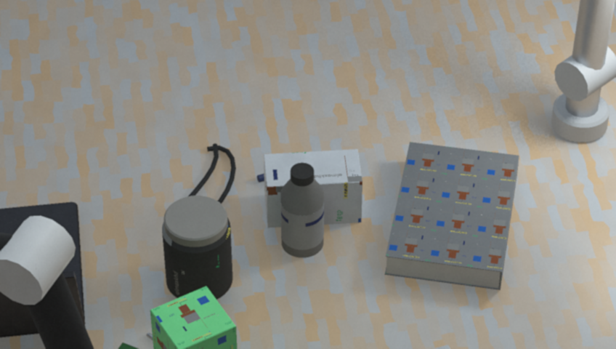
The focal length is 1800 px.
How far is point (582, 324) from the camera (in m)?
2.250
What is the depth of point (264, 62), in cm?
261.6
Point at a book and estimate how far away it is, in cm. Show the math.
Pixel: (452, 216)
Edge pixels: (395, 207), (509, 222)
Apparent span = √((509 - 395)² + (222 - 207)²) = 115 px
Physical span ≈ 14.9 cm
Distance from the camera = focal length × physical span / apparent span = 1800 × 14.9 / 115 = 233.2 cm
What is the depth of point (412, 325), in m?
2.250
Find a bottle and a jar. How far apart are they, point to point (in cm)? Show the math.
Bottle: pixel (302, 213), depth ≈ 227.8 cm
Jar: pixel (197, 246), depth ≈ 220.2 cm
Offset in the image plane ≈ 13.4 cm
Depth offset = 227.8 - 220.2 = 7.6 cm
Straight-line distance = √(offset in the image plane² + depth offset²) = √(13.4² + 7.6²) = 15.4 cm
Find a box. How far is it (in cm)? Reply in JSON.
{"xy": [327, 174], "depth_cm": 233.8}
